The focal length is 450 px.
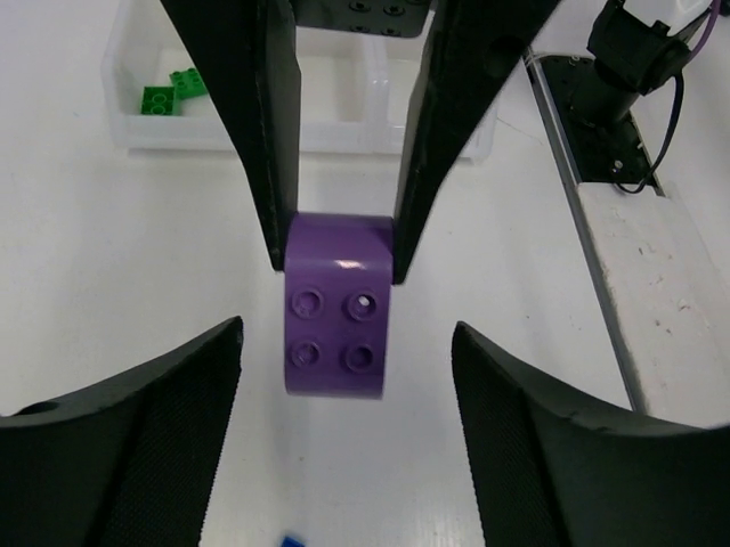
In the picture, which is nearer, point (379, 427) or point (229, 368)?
point (229, 368)

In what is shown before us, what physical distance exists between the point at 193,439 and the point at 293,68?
0.101m

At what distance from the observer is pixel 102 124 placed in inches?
17.57

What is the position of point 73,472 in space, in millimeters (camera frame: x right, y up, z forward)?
(-42, -29, 65)

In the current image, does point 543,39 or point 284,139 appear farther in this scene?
point 543,39

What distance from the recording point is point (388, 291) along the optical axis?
0.131m

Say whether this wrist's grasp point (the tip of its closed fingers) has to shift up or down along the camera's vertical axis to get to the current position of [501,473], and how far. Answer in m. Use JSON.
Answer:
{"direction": "down", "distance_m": 0.025}

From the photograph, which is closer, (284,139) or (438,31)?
(438,31)

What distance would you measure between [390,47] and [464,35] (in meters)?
0.493

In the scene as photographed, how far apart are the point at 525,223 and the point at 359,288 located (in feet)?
1.208

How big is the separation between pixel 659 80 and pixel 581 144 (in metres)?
0.093

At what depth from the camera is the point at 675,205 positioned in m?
0.501

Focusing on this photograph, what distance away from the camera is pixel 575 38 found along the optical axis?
1.959ft

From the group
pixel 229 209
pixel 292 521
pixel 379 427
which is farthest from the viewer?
pixel 229 209

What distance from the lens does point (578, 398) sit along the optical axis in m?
0.085

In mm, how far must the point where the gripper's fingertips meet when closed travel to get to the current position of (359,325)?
17

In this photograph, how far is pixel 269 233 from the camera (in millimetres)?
129

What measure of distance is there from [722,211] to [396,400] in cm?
45.0

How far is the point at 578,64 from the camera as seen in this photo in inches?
22.13

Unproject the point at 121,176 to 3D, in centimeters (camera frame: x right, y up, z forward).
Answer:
(-23.1, 9.6, 42.2)

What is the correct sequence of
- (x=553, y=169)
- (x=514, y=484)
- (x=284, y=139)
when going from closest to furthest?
1. (x=514, y=484)
2. (x=284, y=139)
3. (x=553, y=169)

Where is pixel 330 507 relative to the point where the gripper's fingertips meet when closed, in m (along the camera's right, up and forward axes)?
(-0.018, -0.149, 0.169)

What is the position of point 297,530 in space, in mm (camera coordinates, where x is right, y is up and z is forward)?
(-46, -178, 310)

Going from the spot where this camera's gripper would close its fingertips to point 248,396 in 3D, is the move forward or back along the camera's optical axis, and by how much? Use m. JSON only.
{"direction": "forward", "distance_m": 0.197}

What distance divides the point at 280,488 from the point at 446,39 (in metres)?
0.317

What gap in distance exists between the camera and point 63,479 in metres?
0.062

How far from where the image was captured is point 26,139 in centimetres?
42.8
